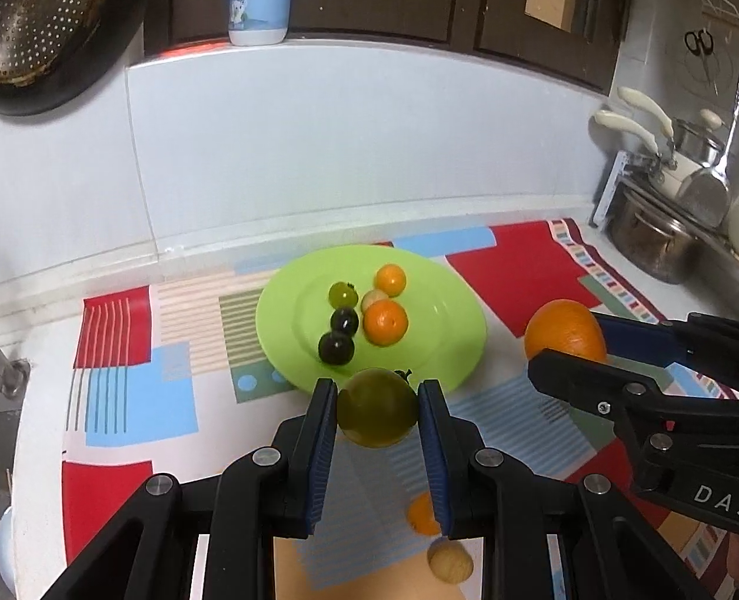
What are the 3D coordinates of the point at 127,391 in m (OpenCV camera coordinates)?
(-0.213, 0.080, 0.259)

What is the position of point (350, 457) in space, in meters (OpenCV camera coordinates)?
(-0.014, 0.115, 0.245)

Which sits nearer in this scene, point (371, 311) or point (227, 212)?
point (371, 311)

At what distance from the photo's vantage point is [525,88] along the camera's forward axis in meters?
0.376

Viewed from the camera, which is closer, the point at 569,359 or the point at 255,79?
the point at 569,359

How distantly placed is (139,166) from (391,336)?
0.947 feet

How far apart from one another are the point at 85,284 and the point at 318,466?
377 millimetres

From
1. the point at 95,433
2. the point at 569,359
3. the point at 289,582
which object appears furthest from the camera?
the point at 95,433

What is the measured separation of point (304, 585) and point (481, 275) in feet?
1.230

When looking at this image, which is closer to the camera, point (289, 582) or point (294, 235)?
point (289, 582)

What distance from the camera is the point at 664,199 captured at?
16.92 inches

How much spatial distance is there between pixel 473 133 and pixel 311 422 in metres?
0.414

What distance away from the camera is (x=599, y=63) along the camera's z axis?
451mm

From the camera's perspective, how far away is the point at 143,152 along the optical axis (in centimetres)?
27.1

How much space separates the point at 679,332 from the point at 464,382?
0.667 ft

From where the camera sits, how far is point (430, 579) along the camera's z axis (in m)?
0.177

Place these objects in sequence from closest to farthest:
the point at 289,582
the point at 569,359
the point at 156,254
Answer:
the point at 569,359 → the point at 289,582 → the point at 156,254

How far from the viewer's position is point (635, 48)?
40.2 centimetres

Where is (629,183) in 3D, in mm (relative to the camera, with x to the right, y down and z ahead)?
(447, -201, 482)

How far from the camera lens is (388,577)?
0.178m

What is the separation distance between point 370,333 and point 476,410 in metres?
0.112

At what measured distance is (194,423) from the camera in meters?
0.249

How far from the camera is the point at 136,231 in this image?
316 millimetres
